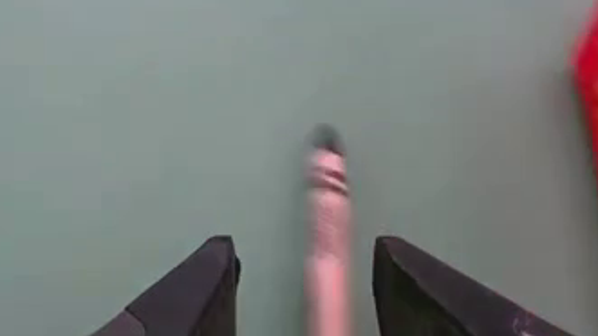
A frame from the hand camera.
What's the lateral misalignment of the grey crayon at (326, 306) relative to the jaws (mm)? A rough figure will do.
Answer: 9 mm to the right to line up with the grey crayon at (326, 306).
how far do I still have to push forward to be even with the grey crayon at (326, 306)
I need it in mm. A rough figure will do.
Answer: The grey crayon at (326, 306): 36 mm.
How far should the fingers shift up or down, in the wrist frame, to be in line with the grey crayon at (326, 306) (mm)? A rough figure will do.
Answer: 32 mm down relative to the gripper axis.
